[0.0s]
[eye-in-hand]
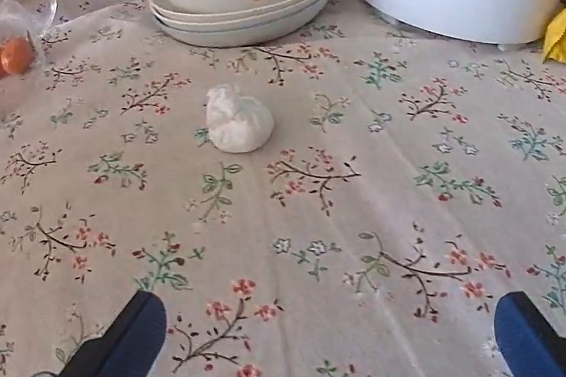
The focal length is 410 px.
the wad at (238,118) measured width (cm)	4.4
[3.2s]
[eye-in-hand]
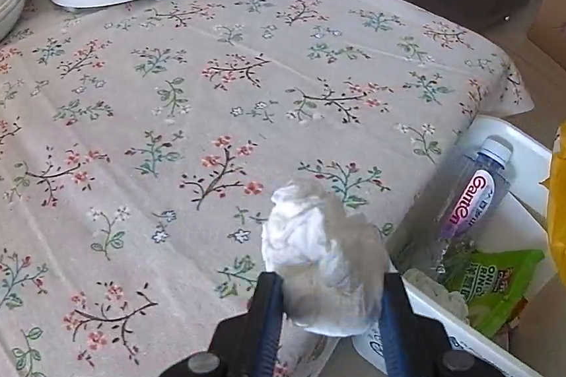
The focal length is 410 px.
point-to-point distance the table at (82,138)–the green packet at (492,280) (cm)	39.5
